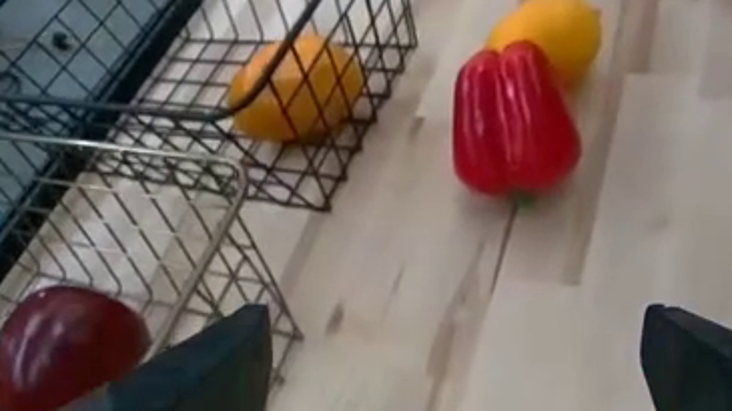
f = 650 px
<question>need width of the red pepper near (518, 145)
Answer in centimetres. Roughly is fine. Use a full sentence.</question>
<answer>A grasp on the red pepper near (518, 145) requires a jaw opening of about 6 cm.</answer>
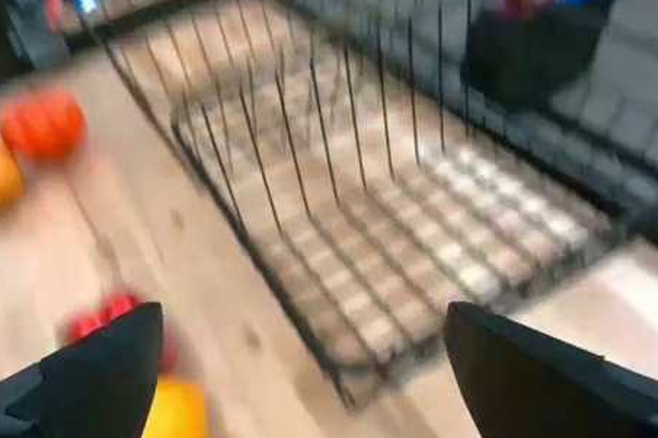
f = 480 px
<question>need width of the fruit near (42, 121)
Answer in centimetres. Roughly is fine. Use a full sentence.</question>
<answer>A grasp on the fruit near (42, 121) requires a jaw opening of about 8 cm.</answer>
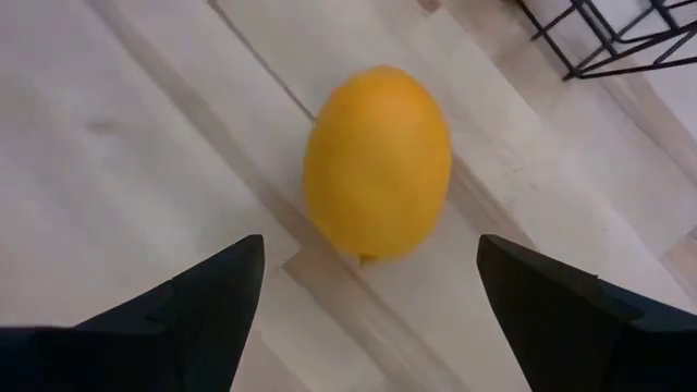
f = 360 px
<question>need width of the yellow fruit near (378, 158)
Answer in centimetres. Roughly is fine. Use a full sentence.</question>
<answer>A grasp on the yellow fruit near (378, 158) requires a jaw opening of about 5 cm.</answer>
